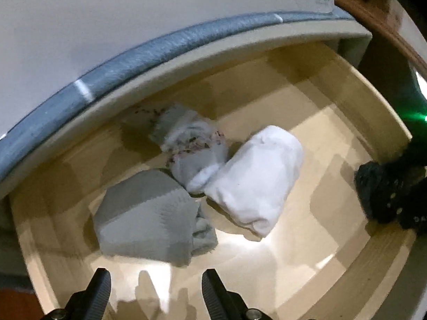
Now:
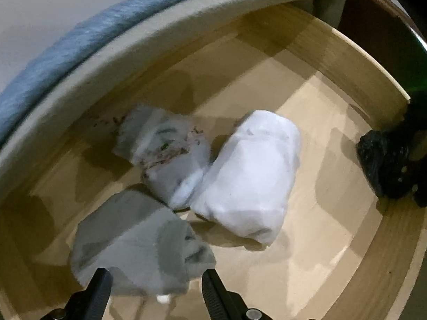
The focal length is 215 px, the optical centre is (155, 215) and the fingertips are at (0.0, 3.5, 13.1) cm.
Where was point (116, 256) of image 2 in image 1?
[133, 221]
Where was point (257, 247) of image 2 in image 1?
[253, 237]
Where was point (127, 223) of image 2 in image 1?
[148, 197]
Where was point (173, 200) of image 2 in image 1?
[191, 183]
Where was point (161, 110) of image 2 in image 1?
[193, 111]
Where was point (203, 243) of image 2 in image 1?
[210, 223]
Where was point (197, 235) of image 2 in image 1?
[205, 216]
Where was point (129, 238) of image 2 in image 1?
[147, 209]
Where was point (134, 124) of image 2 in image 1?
[170, 117]
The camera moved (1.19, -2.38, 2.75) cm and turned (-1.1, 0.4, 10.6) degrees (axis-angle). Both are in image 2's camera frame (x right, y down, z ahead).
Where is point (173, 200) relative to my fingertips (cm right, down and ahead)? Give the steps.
Match in image 1: (191, 183)
Lens distortion: small
With the camera's turn undone = (191, 183) rotated by (1.1, -0.4, -10.6) degrees = (183, 173)
Shift in y = 173 - 200 = -27 px
Pixels from centre = 173 - 215 = -42 px
Depth = (focal length × move down - pixels from centre × move ahead) / shift = (215 × (-2.38) - (-42) × 2.75) / (-27) = (-511.7 - (-115.5)) / (-27) = -396.2 / (-27) = 14.7 cm
Right of the camera = (x - centre x) × depth / focal length = (173 - 155) × 14.7 / 215 = 1.2 cm
Down from the camera = (y - centre y) × depth / focal length = (200 - 215) × 14.7 / 215 = -1.0 cm
From the fingertips = (right, down, depth) - fingertips = (1.2, -1.0, 14.7) - (0.0, 3.5, 13.1) = (1.2, -4.5, 1.6) cm
Is that point where the fingertips would close? no
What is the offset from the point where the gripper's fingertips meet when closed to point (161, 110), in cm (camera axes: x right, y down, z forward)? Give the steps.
Match in image 1: (193, 111)
Lens distortion: too large to triangulate
Depth by eye ≈ 15.6 cm
Right of the camera ≈ 0.5 cm
Down from the camera ≈ -8.3 cm
From the fingertips = (right, down, depth) - fingertips = (0.5, -8.3, 15.6) - (0.0, 3.5, 13.1) = (0.5, -11.8, 2.5) cm
Is that point where the fingertips would close? no
